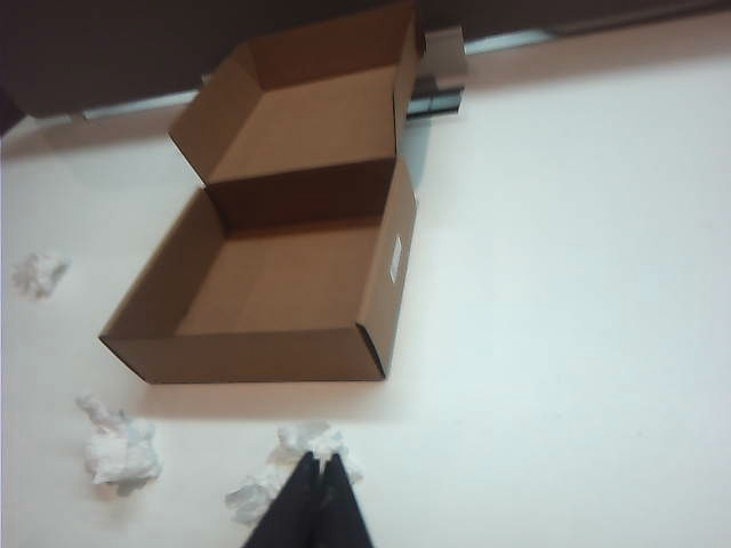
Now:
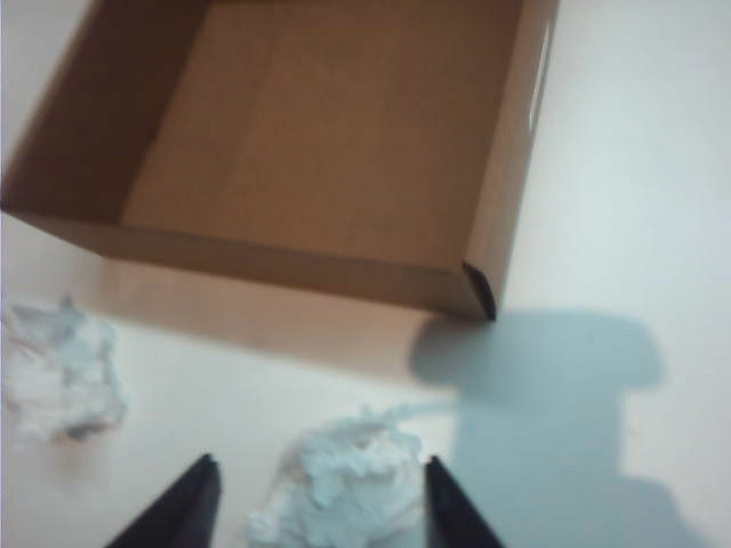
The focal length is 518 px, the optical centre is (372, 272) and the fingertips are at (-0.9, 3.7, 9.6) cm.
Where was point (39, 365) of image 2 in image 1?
[112, 436]
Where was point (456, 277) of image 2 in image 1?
[353, 333]
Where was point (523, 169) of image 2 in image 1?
[398, 303]
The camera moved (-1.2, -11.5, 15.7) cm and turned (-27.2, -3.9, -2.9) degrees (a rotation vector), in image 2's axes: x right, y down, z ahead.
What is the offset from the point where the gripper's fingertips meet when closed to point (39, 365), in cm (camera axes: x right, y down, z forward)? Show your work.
Same point in image 1: (112, 436)
Lens distortion: small
Without the rotation = (112, 436) rotated by (27.2, 3.9, 2.9) degrees = (160, 171)
Shift in y = 171 − 365 = -194 px
Pixels from centre = 171 − 272 = -101 px
Depth = (focal length × move down − pixels from centre × move ahead) / shift = (518 × (-11.5) − (-101) × 15.7) / (-194) = (-5957 − (-1585.7)) / (-194) = -4371.3 / (-194) = 22.5 cm
Right of the camera ≈ -14.3 cm
Down from the camera ≈ 4.0 cm
Offset = (right, down, depth) − fingertips = (-14.3, 4.0, 22.5) − (-0.9, 3.7, 9.6) = (-13.4, 0.3, 12.9) cm
Is that point where the fingertips would close? no
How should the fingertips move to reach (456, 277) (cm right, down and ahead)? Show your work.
Same point in image 1: (353, 333)
Lens distortion: small
Without the rotation = (353, 333) rotated by (27.2, 3.9, 2.9) degrees = (392, 78)
Shift in y = 78 − 277 = -199 px
Pixels from centre = 78 − 272 = -194 px
Depth = (focal length × move down − pixels from centre × move ahead) / shift = (518 × (-11.5) − (-194) × 15.7) / (-199) = (-5957 − (-3045.8)) / (-199) = -2911.2 / (-199) = 14.6 cm
Right of the camera = (x − centre x) × depth / focal length = (456 − 372) × 14.6 / 518 = 2.4 cm
Down from the camera = (y − centre y) × depth / focal length = (277 − 272) × 14.6 / 518 = 0.1 cm
Offset = (right, down, depth) − fingertips = (2.4, 0.1, 14.6) − (-0.9, 3.7, 9.6) = (3.3, -3.6, 5.0) cm
Is that point where the fingertips would close? no
